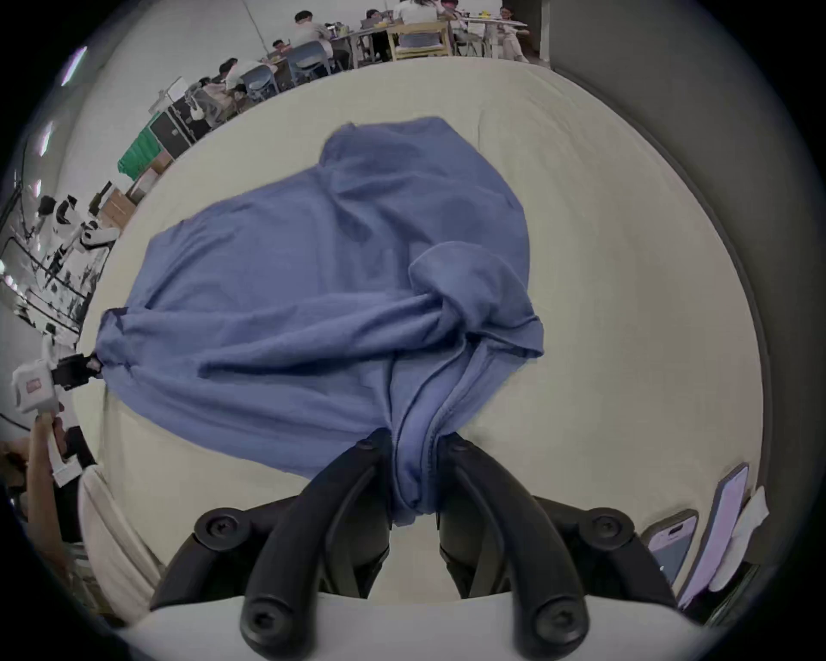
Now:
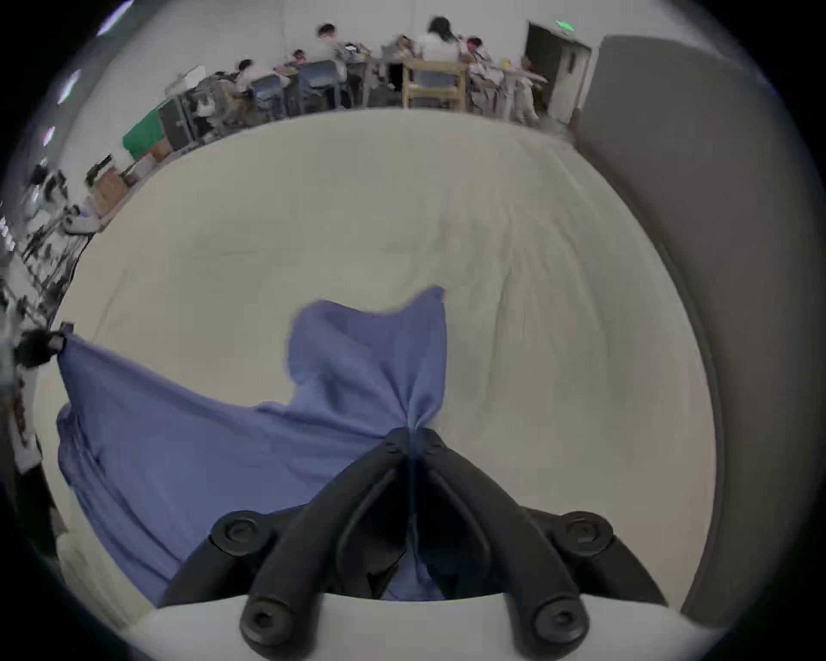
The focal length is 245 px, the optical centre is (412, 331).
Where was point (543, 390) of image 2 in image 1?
[522, 143]
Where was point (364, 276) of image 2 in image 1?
[392, 118]
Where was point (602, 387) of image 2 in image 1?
[571, 149]
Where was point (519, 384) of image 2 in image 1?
[504, 140]
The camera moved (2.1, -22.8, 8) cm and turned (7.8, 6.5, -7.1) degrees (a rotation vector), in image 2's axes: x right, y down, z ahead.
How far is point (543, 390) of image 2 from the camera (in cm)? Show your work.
In image 1: (522, 143)
Lens distortion: too large to triangulate
Estimated depth ≈ 18.4 cm
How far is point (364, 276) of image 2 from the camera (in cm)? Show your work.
In image 1: (392, 118)
Lens distortion: too large to triangulate
Estimated depth ≈ 23.3 cm
